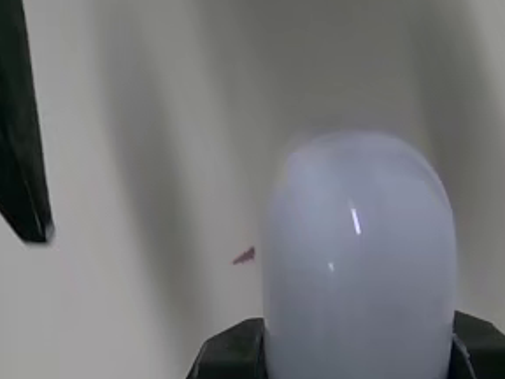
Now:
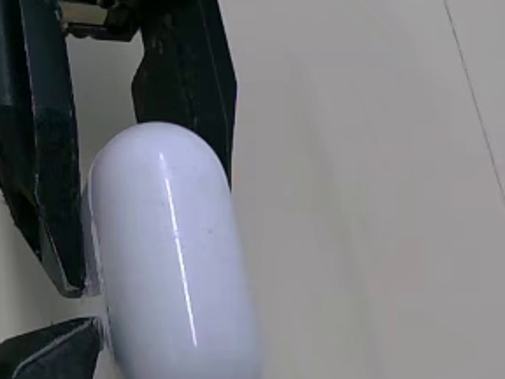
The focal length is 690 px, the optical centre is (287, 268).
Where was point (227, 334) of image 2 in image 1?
moved
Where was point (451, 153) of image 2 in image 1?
out of view
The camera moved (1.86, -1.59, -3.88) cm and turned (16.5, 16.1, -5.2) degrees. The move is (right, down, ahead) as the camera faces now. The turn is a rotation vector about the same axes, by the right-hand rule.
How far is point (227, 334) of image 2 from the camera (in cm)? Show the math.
Match in image 1: it moved, so can't triangulate
Depth ≈ 9.8 cm
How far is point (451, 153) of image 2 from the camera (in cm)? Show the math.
Match in image 1: out of view, so can't triangulate
Depth ≈ 34.0 cm
